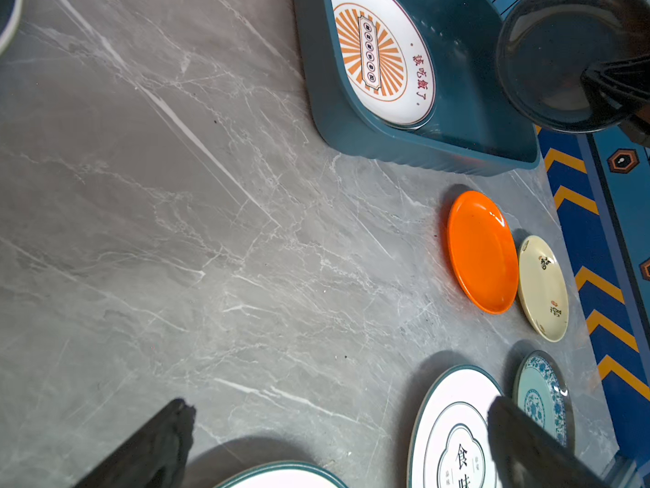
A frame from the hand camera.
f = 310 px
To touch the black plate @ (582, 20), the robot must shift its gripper 9.6 inches right, 5.2 inches up and 11.8 inches forward.
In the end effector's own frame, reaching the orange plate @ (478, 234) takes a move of 7.7 inches right, 3.8 inches down and 12.5 inches forward.
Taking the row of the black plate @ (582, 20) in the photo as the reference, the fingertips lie below it.
